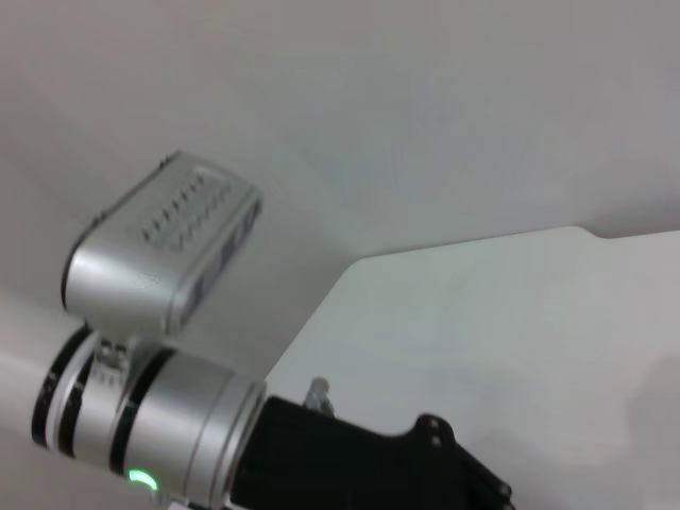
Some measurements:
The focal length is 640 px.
What is the depth value of point <517, 494> (m)? Return JSON. Answer: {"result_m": 0.395}
What depth would a depth sensor at the camera report for point <213, 156> (m)? Return JSON. Answer: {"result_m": 0.734}
Let me check the distance from point <517, 494> to point <213, 156>. Report lengths in m. Return JSON. Answer: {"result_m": 0.498}
